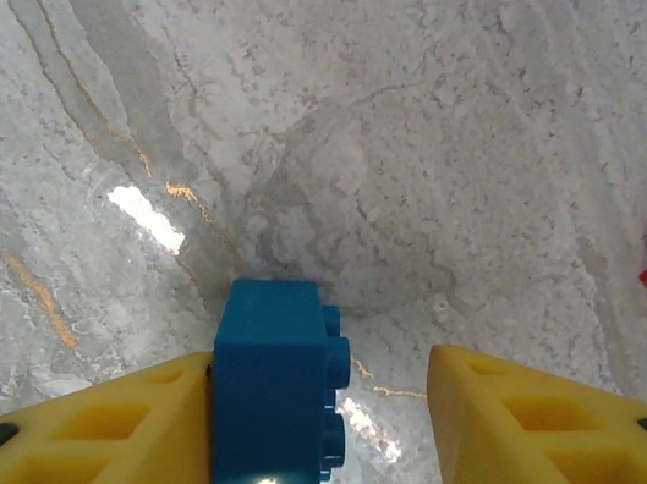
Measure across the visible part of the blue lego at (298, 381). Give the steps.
True span ≈ 2.4 cm
Edges: (213, 381), (347, 382)
Span in the image = √((347 - 213)² + (382 - 381)²) = 134 px
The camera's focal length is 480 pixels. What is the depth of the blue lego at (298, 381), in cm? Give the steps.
Distance from the camera = focal length × true span / span in the image = 480 × 2.4 / 134 = 8.6 cm
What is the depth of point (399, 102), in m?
0.105
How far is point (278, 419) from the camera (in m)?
0.079
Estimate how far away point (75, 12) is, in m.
0.102
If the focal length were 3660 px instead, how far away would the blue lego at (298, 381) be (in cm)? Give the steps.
Distance from the camera = focal length × true span / span in the image = 3660 × 2.4 / 134 = 65.6 cm
